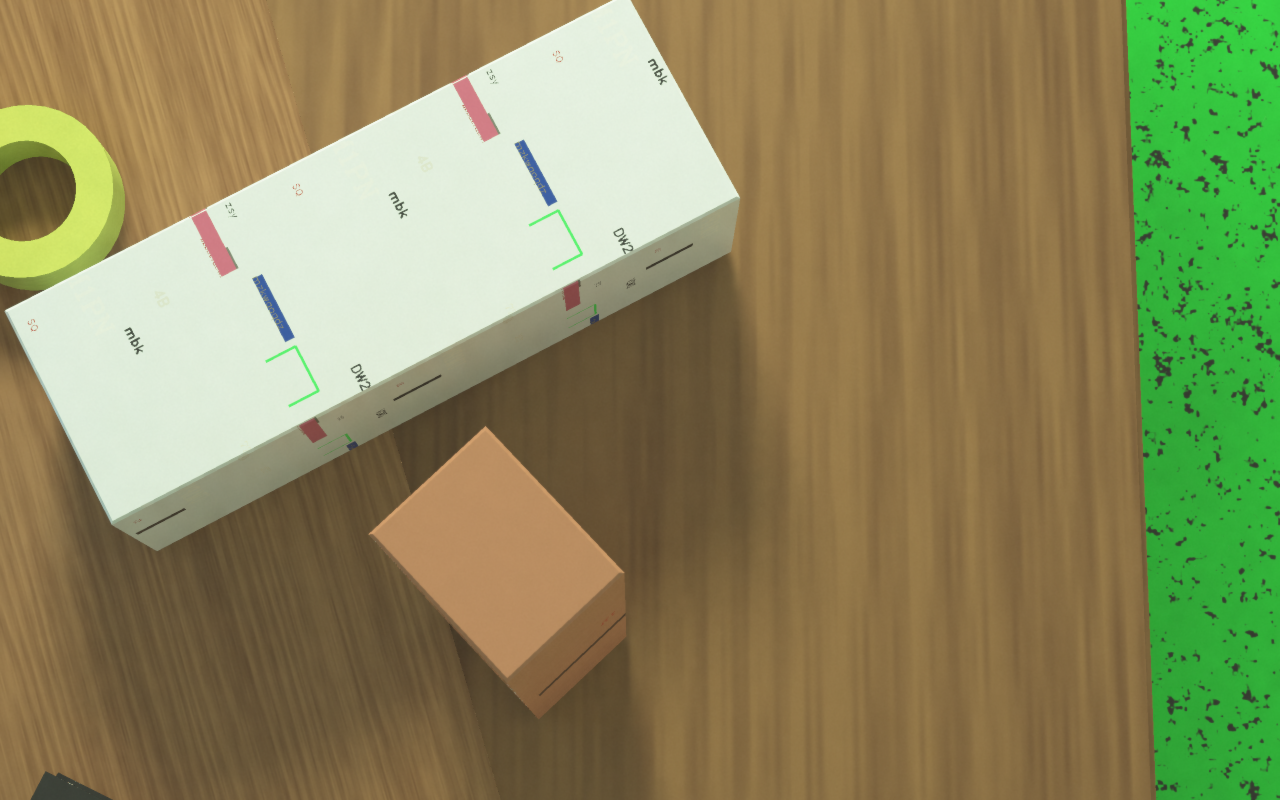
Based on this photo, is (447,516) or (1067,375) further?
(1067,375)

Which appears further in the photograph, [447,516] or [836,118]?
[836,118]

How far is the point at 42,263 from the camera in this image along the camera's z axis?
77.8 cm

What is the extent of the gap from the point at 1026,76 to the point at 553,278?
0.183m

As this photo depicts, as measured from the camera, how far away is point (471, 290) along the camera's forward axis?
2.378ft

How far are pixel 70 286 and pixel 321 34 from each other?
135 mm

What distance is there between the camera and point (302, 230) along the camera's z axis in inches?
28.65

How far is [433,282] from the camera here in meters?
0.725

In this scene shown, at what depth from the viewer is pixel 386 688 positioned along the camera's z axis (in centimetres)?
77.6

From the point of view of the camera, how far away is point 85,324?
2.372 feet

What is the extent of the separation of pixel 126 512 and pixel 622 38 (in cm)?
19.7

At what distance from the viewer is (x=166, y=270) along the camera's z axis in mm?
726

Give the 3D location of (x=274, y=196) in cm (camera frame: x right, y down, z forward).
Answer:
(-10.5, -5.8, 72.9)

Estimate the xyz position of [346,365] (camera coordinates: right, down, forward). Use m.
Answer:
(-0.083, -0.010, 0.721)

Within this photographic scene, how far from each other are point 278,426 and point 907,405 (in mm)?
200

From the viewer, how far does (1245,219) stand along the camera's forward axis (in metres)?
1.579

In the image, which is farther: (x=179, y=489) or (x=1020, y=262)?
(x=1020, y=262)
